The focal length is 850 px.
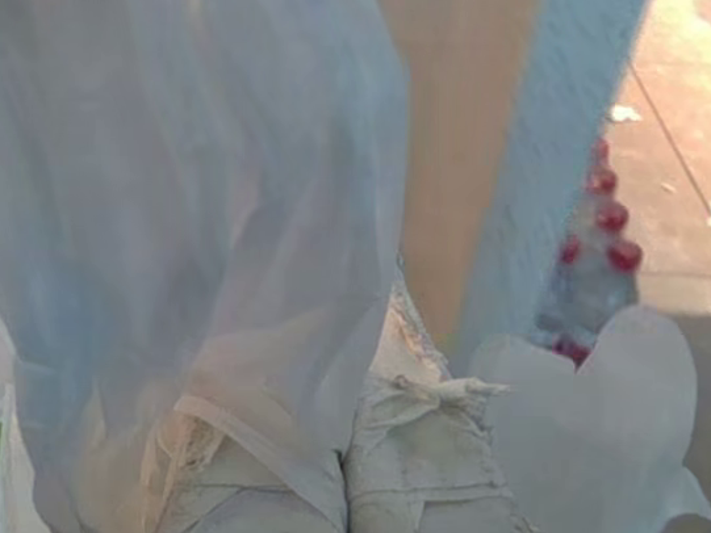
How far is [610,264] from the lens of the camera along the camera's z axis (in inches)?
34.81

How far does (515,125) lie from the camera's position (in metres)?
0.335

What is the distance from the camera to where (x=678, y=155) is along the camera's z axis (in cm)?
144.8

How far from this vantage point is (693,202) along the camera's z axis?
1345mm

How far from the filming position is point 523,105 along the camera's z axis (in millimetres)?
328

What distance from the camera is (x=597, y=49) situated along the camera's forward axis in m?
0.313

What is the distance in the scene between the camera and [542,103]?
32.5 cm

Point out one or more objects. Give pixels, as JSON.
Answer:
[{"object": "trash bag", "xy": [132, 118]}]

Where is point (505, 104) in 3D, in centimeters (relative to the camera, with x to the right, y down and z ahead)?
(5.6, -6.2, 34.2)

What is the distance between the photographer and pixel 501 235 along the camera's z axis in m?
0.369
